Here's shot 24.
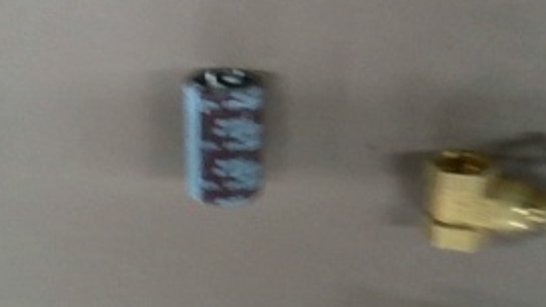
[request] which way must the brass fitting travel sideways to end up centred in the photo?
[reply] left
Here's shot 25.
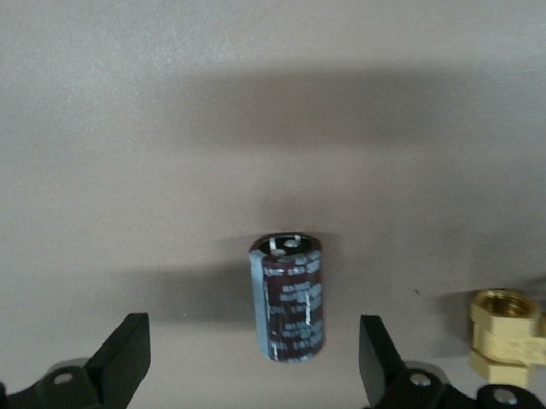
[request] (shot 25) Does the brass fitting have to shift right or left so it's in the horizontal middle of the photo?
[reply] left
